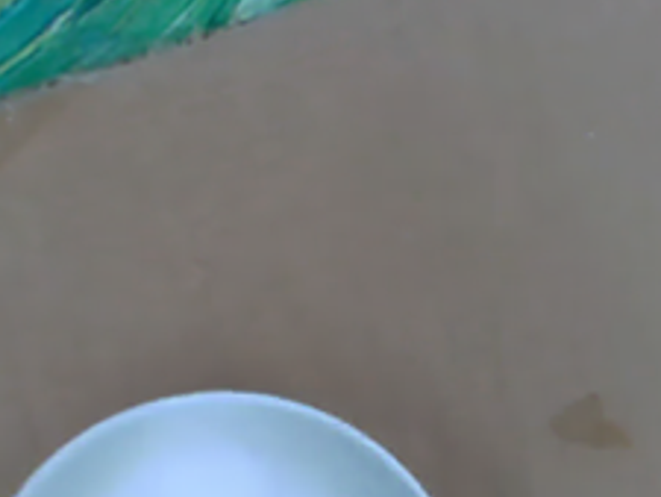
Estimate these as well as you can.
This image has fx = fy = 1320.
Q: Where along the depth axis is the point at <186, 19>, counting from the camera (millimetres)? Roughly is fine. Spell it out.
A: Two hundred ninety millimetres.
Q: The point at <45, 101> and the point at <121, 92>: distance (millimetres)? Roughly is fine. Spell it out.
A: Seventeen millimetres.
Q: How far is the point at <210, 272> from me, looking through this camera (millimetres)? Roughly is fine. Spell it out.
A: Two hundred eighty-four millimetres.
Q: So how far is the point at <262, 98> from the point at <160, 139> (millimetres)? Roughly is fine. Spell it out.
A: Twenty-four millimetres.
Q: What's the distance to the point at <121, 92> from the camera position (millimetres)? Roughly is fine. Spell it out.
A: Two hundred eighty-six millimetres.
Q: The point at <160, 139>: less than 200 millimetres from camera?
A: No.
